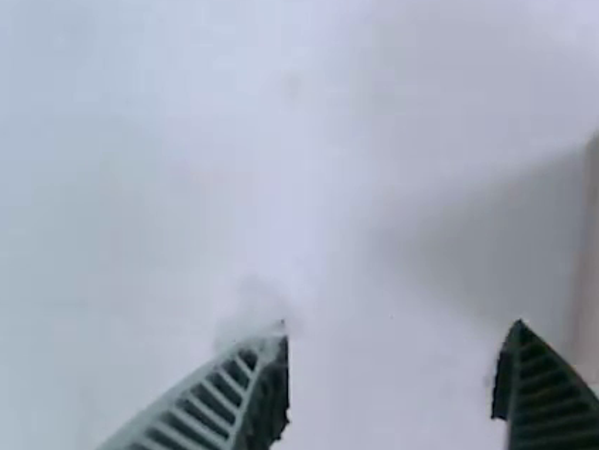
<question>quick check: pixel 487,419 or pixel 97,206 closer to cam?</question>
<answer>pixel 487,419</answer>
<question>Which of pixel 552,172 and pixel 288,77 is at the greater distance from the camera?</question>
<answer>pixel 288,77</answer>
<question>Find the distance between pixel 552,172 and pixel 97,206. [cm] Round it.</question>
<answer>27</answer>
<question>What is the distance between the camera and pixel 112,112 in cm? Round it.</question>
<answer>41</answer>
